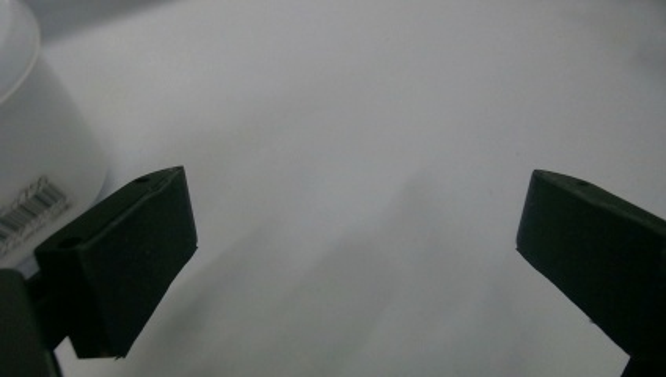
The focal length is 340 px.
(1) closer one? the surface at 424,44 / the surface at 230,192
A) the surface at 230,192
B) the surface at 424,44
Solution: A
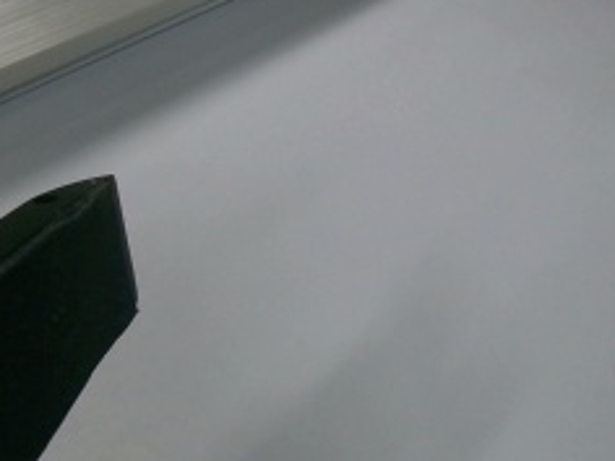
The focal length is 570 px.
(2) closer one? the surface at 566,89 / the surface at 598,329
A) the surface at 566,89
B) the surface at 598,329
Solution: B
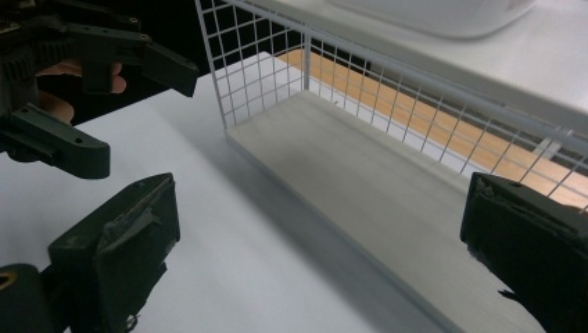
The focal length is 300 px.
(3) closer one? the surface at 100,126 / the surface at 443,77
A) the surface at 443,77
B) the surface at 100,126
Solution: A
